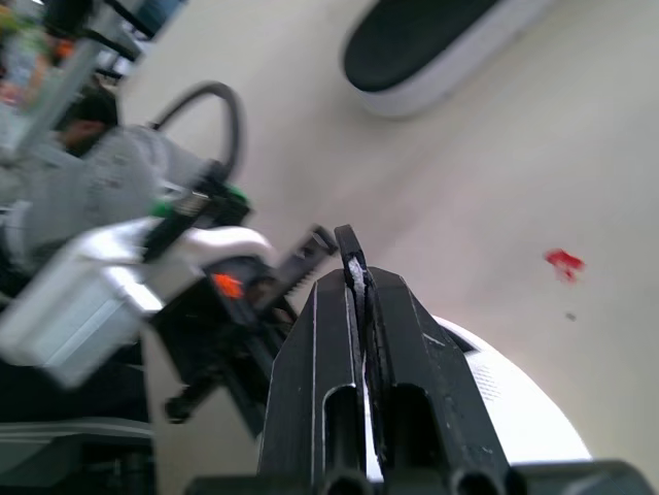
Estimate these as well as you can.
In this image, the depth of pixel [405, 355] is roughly 7 cm.
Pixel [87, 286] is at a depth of 12 cm.
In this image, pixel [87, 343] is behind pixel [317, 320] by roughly 5 cm.
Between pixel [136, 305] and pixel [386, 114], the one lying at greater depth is pixel [386, 114].
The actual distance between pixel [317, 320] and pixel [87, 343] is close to 9 cm.
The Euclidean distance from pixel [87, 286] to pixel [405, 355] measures 10 cm.
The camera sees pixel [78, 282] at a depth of 12 cm.
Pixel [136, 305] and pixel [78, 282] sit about 2 cm from each other.
